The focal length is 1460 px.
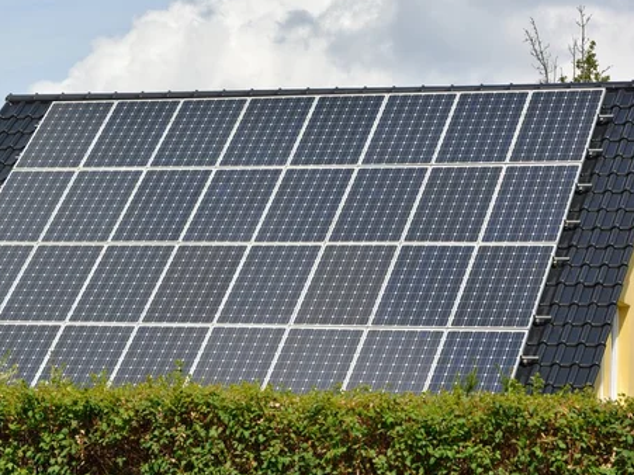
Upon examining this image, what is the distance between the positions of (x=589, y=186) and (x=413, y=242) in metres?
2.28

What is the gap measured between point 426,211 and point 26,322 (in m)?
5.06

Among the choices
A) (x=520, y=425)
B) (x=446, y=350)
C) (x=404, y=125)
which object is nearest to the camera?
(x=520, y=425)

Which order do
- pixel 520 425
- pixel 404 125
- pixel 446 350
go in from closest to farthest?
pixel 520 425
pixel 446 350
pixel 404 125

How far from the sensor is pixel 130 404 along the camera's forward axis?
13327 millimetres

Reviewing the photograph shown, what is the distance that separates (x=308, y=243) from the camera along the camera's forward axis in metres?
17.6

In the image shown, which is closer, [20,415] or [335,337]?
[20,415]

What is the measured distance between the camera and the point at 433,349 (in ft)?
52.4

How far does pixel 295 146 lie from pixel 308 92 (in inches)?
51.8

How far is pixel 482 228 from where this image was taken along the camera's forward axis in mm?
17341

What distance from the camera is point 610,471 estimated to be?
1193 centimetres

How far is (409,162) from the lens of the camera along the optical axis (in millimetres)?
18499

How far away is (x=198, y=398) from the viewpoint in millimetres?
13070

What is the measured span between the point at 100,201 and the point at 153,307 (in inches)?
95.4

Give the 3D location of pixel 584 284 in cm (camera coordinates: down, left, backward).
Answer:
(54, -305, -1669)

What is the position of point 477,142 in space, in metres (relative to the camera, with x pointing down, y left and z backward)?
(-1.21, -2.04, -18.57)

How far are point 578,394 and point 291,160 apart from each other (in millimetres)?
7236

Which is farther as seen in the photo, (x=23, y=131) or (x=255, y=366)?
(x=23, y=131)

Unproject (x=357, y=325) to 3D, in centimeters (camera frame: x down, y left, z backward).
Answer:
(100, -46, -1654)

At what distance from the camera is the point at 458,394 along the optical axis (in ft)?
41.5

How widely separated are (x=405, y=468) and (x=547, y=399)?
1.35 meters

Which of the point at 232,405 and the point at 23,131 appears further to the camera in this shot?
the point at 23,131

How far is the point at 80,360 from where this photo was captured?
55.7ft
